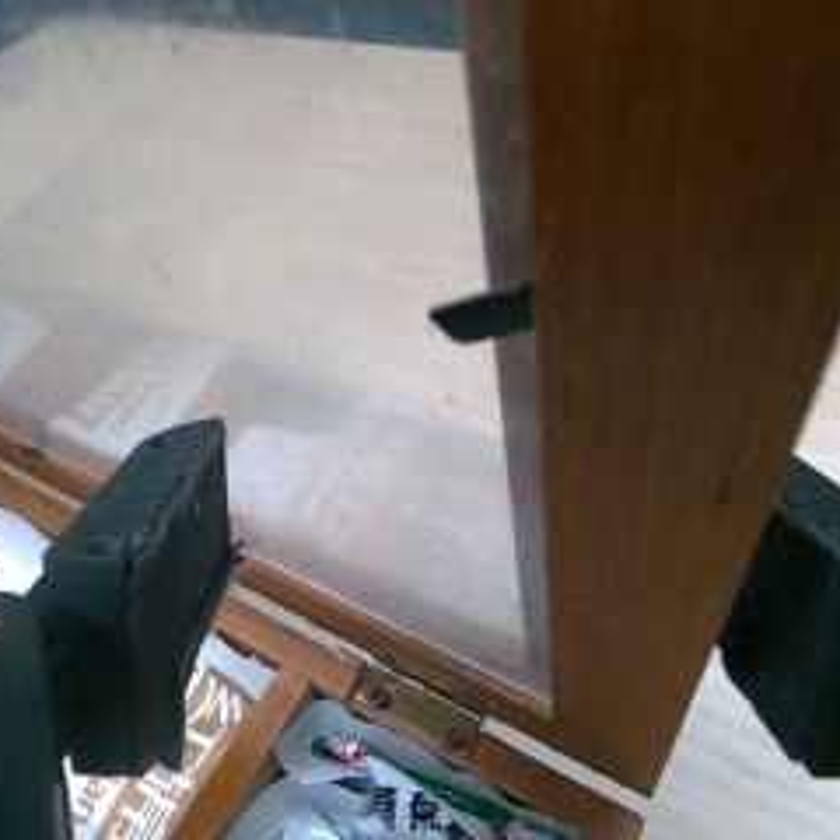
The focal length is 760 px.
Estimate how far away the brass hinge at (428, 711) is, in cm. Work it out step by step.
Physical span ≈ 2.4 cm
Edges: (360, 677), (476, 735)
Span in pixels = √((476 - 360)² + (735 - 677)²) = 130 px
Depth = focal length × physical span / span in pixels = 760 × 2.4 / 130 = 14.0 cm
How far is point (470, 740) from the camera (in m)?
0.136
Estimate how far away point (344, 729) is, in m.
0.145
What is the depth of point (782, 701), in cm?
7.5
